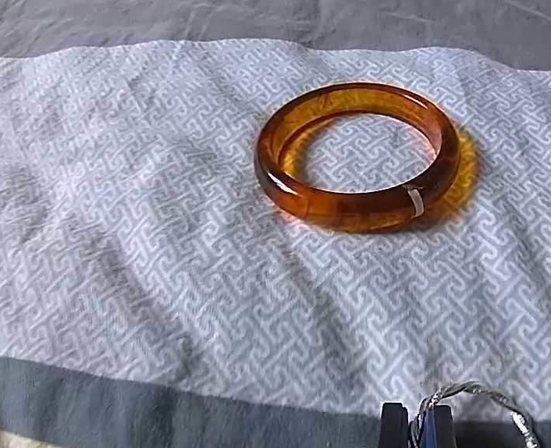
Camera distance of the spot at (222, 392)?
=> I'd estimate 13.0 cm.
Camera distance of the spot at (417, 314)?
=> I'd estimate 13.7 cm.
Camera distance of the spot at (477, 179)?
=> I'd estimate 16.5 cm.
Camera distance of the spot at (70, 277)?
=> I'd estimate 15.8 cm.
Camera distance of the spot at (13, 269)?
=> I'd estimate 16.3 cm.
